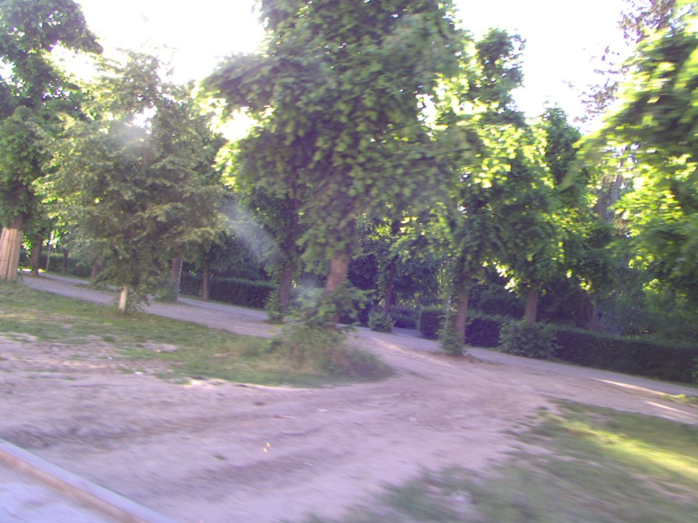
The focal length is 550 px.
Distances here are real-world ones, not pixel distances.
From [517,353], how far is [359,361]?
13451 millimetres

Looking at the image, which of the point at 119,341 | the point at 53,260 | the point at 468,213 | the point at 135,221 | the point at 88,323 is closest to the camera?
the point at 119,341

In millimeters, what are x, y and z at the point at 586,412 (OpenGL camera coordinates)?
(4060, -2484, -9109)

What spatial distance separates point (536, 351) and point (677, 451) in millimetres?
15519

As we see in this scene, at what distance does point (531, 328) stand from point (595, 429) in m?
15.1

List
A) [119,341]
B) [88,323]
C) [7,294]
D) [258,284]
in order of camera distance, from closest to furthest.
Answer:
[119,341]
[88,323]
[7,294]
[258,284]

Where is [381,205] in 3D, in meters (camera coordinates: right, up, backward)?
(0.63, 1.00, -10.45)

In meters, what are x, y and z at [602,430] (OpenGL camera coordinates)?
(3.64, -2.33, -7.60)

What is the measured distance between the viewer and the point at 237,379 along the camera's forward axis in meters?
8.17

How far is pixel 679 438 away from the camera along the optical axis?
24.4ft

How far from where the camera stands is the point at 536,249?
16.7 m

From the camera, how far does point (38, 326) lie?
1107 cm

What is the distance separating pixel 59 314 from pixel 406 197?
9.06m

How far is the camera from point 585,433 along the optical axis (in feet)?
23.3

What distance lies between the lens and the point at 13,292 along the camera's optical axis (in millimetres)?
18083

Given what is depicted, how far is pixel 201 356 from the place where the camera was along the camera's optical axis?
380 inches

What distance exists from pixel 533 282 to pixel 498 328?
19.7 feet

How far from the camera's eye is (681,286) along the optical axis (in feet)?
60.9

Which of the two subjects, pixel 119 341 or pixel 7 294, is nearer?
pixel 119 341

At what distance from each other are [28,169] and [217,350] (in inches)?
404

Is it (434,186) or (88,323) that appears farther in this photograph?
(88,323)

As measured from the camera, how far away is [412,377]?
10814 millimetres
